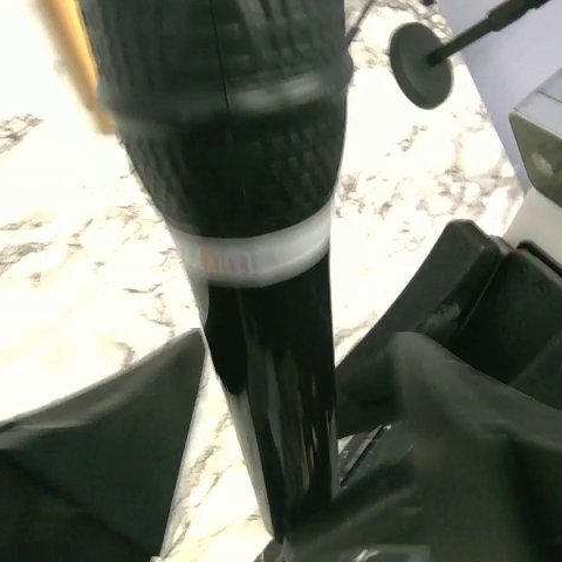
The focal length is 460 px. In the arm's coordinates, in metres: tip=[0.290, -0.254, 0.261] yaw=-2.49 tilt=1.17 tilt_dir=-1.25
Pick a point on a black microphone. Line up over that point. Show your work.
Black microphone: pixel (223, 93)
Spot straight below the gripper: (118, 361)
Offset right in the image ≈ -0.062 m, ignoring height (the point only appears right of the landing spot because of the viewpoint)
Offset up in the image ≈ 0.030 m
Image right, in the arm's axes = (cos(yaw), sin(yaw)) = (cos(-2.49), sin(-2.49)) = (-0.795, -0.606)
Image up, in the arm's axes = (-sin(yaw), cos(yaw)) = (0.606, -0.795)
Move = offset right * image right + offset up * image up = -0.062 * (-0.795, -0.606) + 0.030 * (0.606, -0.795) = (0.067, 0.014) m
Goal = tip + move = (0.290, -0.254) + (0.067, 0.014) = (0.357, -0.240) m
Length of the move = sqrt(0.067^2 + 0.014^2) = 0.068 m
Lined up already (within 0.02 m)? 0.068 >= 0.02, so no
